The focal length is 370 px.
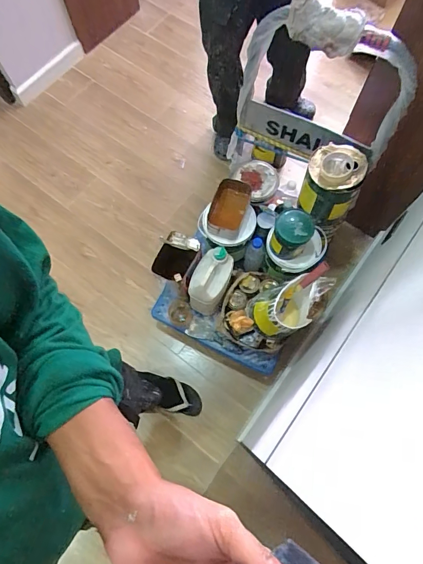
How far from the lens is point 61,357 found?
34.2 cm

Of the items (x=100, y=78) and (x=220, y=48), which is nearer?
(x=220, y=48)

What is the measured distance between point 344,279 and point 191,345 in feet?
2.08

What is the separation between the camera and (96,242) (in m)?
1.56

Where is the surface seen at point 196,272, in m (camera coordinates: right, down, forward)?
(-0.047, -0.029, 1.149)

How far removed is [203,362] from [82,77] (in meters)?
1.51

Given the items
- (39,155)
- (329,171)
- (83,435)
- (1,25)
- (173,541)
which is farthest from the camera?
(39,155)

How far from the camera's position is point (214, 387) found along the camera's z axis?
1380mm

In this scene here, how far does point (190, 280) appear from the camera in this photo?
3.754 ft

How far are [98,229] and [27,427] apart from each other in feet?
4.34

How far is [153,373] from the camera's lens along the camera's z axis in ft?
4.47

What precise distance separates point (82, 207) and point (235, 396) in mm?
1007

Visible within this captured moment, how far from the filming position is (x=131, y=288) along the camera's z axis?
149.0 centimetres

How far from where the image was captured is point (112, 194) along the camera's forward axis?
5.372ft

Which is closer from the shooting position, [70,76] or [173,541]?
[173,541]

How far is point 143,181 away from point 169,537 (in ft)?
5.04

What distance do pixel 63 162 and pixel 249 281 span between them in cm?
110.7

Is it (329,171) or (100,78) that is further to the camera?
(100,78)

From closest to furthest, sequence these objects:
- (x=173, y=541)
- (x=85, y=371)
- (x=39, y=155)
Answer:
(x=173, y=541) → (x=85, y=371) → (x=39, y=155)

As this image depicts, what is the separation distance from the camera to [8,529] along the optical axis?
1.016 ft

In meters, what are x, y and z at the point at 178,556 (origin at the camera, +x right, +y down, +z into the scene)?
(-0.023, 0.192, 0.262)

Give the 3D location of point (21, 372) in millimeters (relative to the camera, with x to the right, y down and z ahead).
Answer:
(-170, 81, 335)

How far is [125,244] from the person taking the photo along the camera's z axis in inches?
60.80
